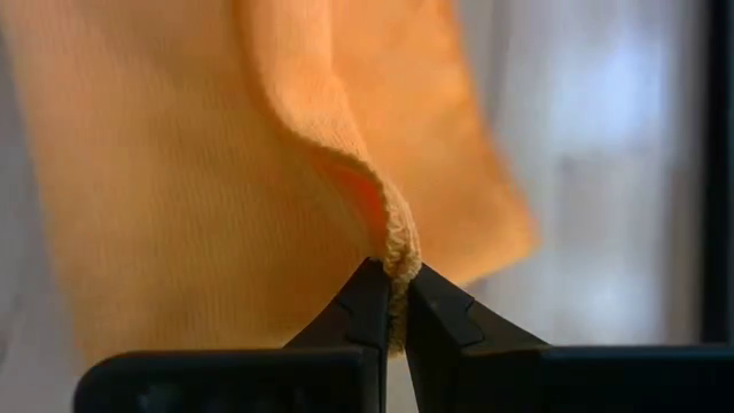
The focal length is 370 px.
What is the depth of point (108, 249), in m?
0.120
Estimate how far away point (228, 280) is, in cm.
12.8
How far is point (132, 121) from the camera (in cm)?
12.5
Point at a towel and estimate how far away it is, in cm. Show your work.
Location: (173, 172)
Opposite edges: (41, 195), (474, 97)
Size in pixels = √((474 - 41)² + (195 - 97)²) = 444 px
True size ≈ 16.6 cm
Distance = focal length × true size / size in pixels = 370 × 16.6 / 444 = 13.8 cm
